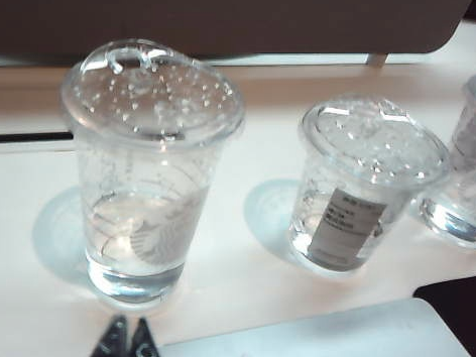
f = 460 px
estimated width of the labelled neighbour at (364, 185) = 83mm
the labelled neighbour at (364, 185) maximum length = 126mm
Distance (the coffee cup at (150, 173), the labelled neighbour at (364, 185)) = 138mm
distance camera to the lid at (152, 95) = 231mm
